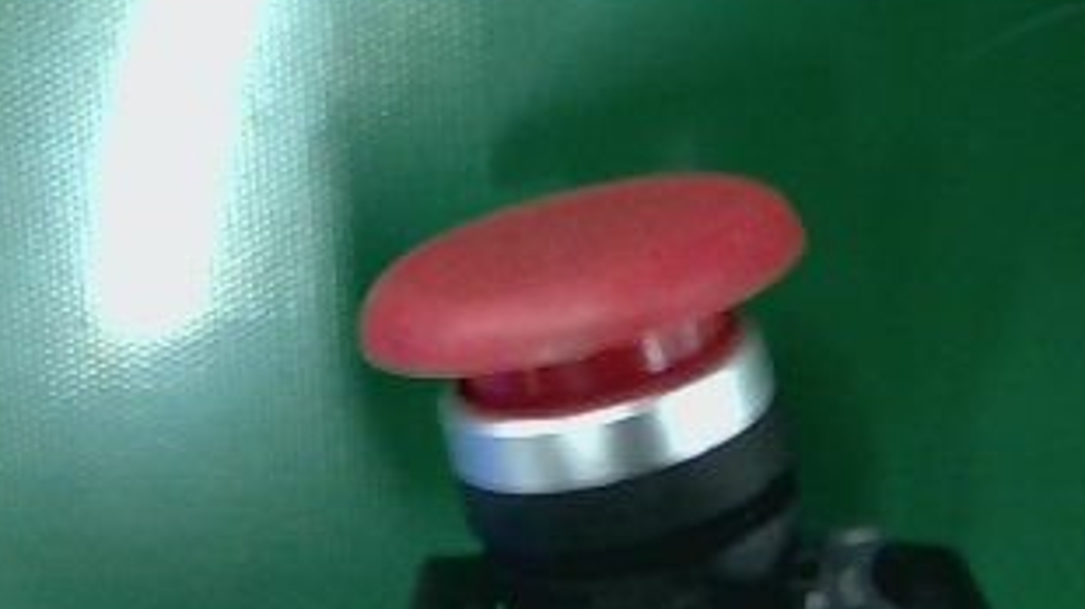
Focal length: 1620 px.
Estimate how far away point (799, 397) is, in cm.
18.4
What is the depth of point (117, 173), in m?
0.180
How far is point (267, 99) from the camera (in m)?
0.180
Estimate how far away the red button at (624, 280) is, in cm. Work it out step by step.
Real size ≈ 4.4 cm
Edges: (362, 340), (802, 240)
Size in pixels = √((802 - 362)² + (340 - 240)²) = 451 px
Distance = focal length × real size / size in pixels = 1620 × 4.4 / 451 = 15.8 cm
